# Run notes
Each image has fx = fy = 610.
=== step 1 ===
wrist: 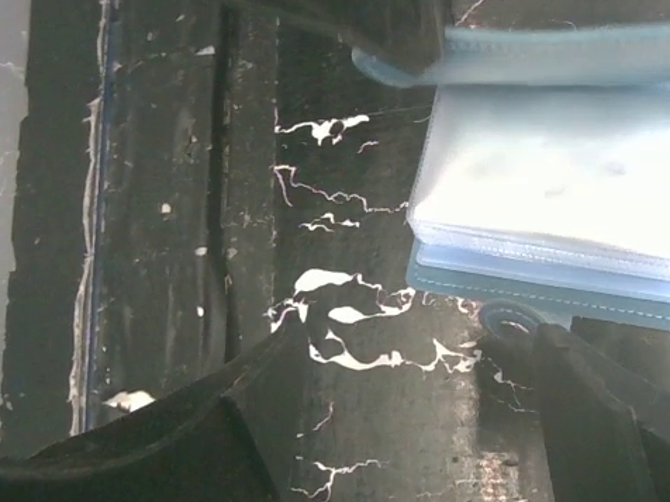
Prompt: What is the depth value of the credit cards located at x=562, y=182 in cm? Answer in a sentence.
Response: The credit cards located at x=562, y=182 appear at a camera distance of 18.3 cm.

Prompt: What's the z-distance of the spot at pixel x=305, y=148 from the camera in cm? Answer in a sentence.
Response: The depth at the spot at pixel x=305, y=148 is 26.5 cm.

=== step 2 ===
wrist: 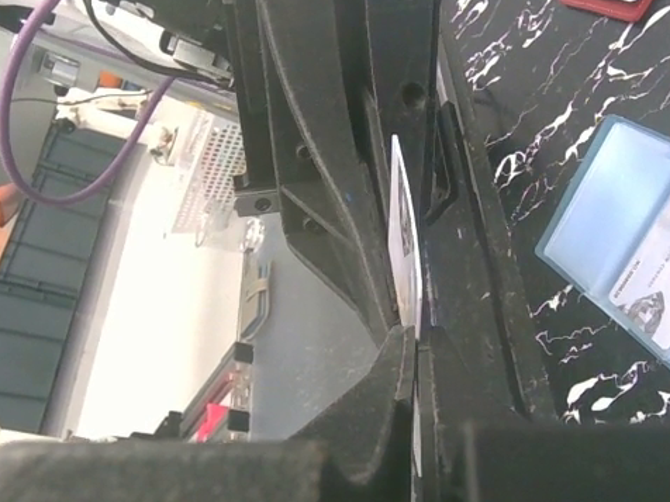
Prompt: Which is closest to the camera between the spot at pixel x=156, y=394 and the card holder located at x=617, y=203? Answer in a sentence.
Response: In the comparison between the spot at pixel x=156, y=394 and the card holder located at x=617, y=203, the closer to the camera is the card holder located at x=617, y=203.

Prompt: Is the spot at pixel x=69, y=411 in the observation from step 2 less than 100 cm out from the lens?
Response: No

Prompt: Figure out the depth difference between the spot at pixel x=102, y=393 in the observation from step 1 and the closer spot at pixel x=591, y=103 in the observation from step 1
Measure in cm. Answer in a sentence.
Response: Behind the spot at pixel x=591, y=103 in the observation from step 1, at a greater camera distance, sits the spot at pixel x=102, y=393 in the observation from step 1, by 12.1 cm.

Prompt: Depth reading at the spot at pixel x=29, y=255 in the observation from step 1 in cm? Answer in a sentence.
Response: The distance between the lens and the spot at pixel x=29, y=255 in the observation from step 1 is 33.1 cm.

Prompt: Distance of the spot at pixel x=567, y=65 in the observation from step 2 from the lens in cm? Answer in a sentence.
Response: Looking through the camera, the spot at pixel x=567, y=65 in the observation from step 2 is about 43.9 cm away.

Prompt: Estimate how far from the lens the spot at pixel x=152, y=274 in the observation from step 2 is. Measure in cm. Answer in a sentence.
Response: Looking through the camera, the spot at pixel x=152, y=274 in the observation from step 2 is about 271.0 cm away.

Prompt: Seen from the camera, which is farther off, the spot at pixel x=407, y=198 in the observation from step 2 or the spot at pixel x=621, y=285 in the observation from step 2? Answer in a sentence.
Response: For the spot at pixel x=407, y=198 in the observation from step 2 versus the spot at pixel x=621, y=285 in the observation from step 2, the deeper object is the spot at pixel x=621, y=285 in the observation from step 2.

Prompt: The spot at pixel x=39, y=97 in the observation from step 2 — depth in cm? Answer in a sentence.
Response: In camera coordinates, the spot at pixel x=39, y=97 in the observation from step 2 has a depth of 109.0 cm.

